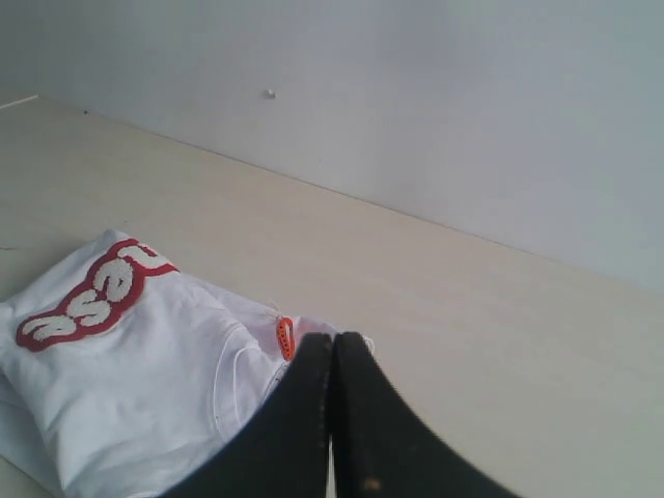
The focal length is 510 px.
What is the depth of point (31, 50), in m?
0.874
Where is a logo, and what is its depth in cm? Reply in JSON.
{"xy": [111, 287], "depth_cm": 51.4}
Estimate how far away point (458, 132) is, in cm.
59.6
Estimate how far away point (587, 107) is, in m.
0.518
